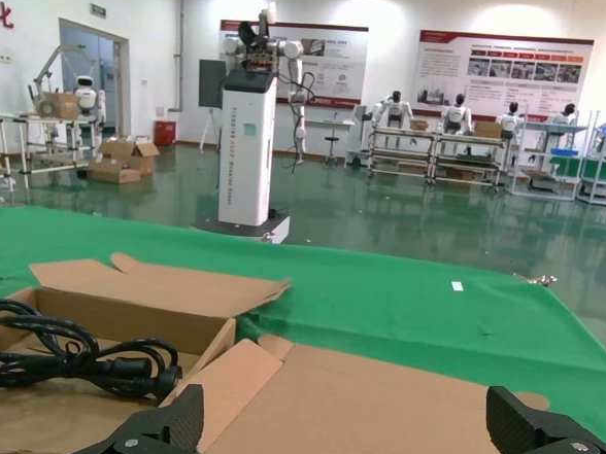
### What depth does the camera see the surface at (x=529, y=321) at, in cm? Number only.
58.5

### Is the surface at (x=332, y=308) at a shallower depth than the surface at (x=115, y=313)?
No.

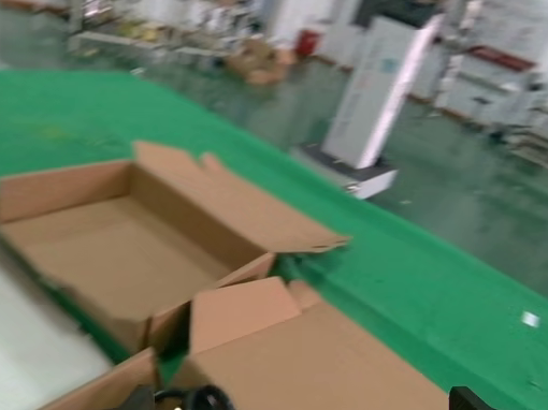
### What depth does the camera see the surface at (x=484, y=42) at, in cm? Number only.
578.8

### Is the surface at (x=220, y=84) at a shallower depth than the surface at (x=390, y=26)?
No.

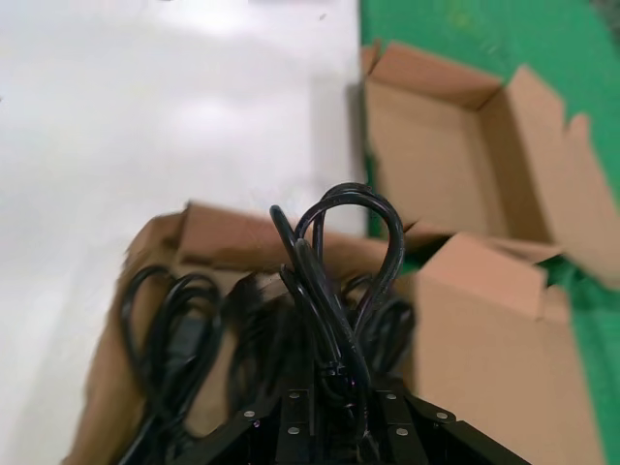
### What depth does the camera see the surface at (x=99, y=36) at, in cm? Number only.
39.1

### Is the surface at (x=212, y=165) at a shallower depth than the surface at (x=443, y=42)?
Yes.

